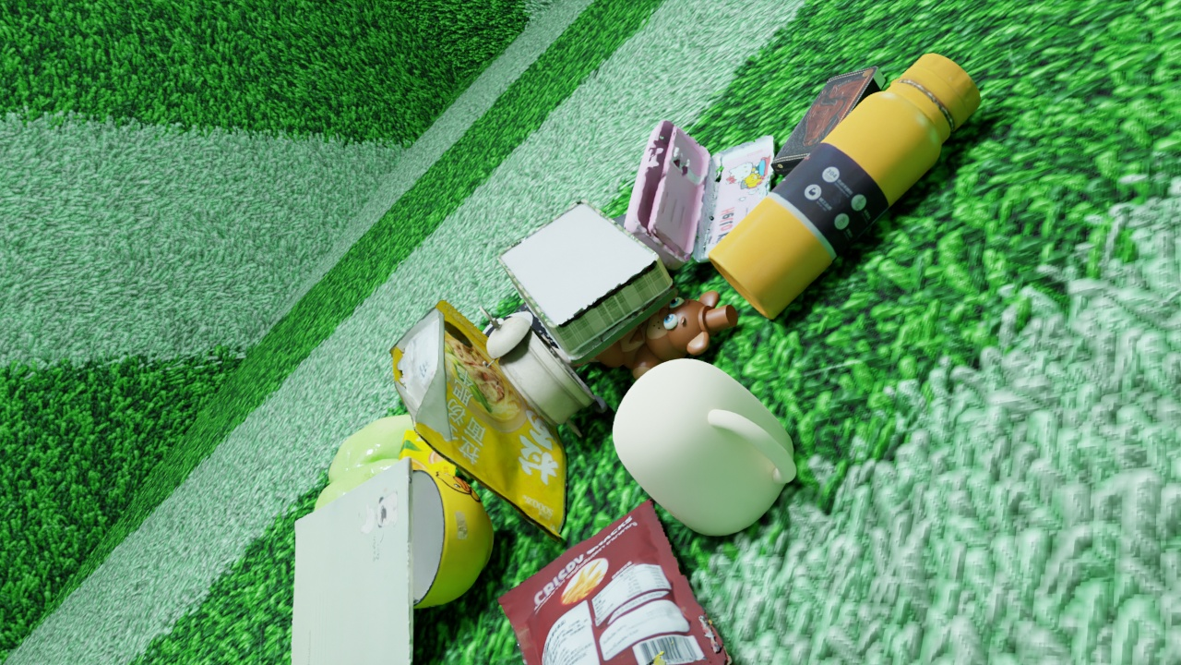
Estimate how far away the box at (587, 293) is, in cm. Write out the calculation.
Opposite edges: (546, 224), (625, 334)
Actual span ≈ 12.7 cm
Apparent span = √((625 - 546)² + (334 - 224)²) = 135 px
Focal length ≈ 850 px
Distance = focal length × actual span / apparent span = 850 × 12.7 / 135 = 80.0 cm
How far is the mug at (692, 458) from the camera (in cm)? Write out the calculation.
Opposite edges: (636, 381), (767, 511)
Actual span ≈ 12.2 cm
Apparent span = √((767 - 636)² + (511 - 381)²) = 185 px
Distance = focal length × actual span / apparent span = 850 × 12.2 / 185 = 56.1 cm
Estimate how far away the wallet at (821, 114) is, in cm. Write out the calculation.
Opposite edges: (772, 162), (877, 67)
Actual span ≈ 14.0 cm
Apparent span = √((877 - 772)² + (162 - 67)²) = 142 px
Distance = focal length × actual span / apparent span = 850 × 14.0 / 142 = 83.8 cm
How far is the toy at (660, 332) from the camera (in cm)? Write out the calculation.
Opposite edges: (611, 367), (716, 291)
Actual span ≈ 11.4 cm
Apparent span = √((716 - 611)² + (367 - 291)²) = 130 px
Distance = focal length × actual span / apparent span = 850 × 11.4 / 130 = 74.5 cm
